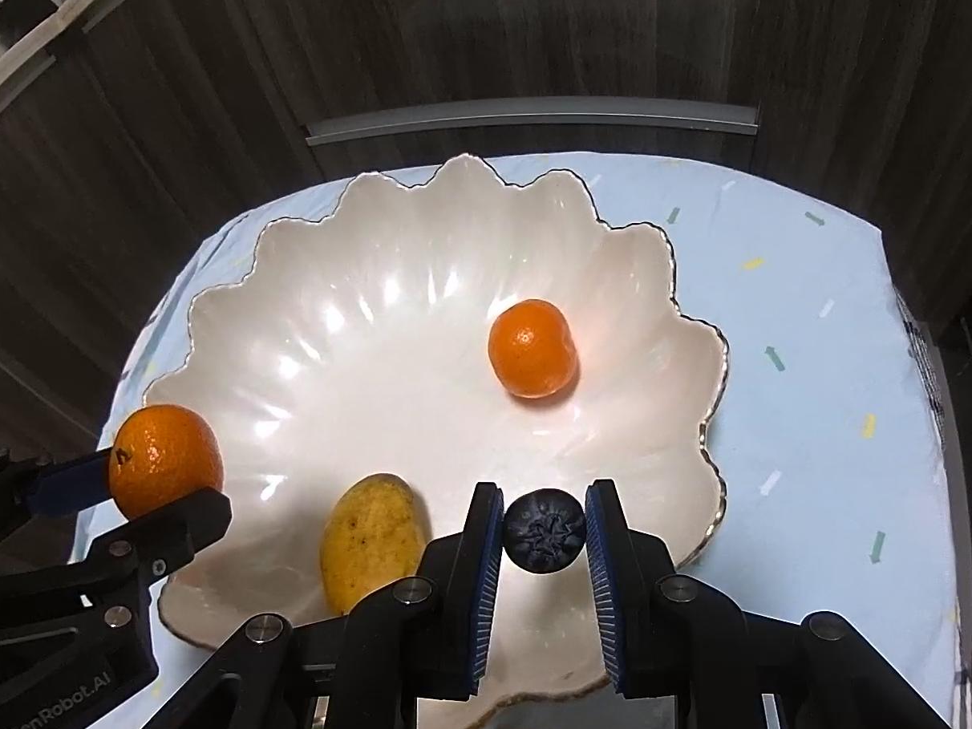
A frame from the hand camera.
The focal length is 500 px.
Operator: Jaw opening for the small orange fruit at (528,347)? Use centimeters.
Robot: About 3.9 centimeters.
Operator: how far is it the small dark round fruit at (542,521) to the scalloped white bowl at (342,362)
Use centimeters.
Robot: About 20.7 centimeters.
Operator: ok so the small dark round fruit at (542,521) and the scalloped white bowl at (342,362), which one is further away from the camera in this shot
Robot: The scalloped white bowl.
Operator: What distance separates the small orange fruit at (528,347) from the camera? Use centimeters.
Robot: About 22.1 centimeters.
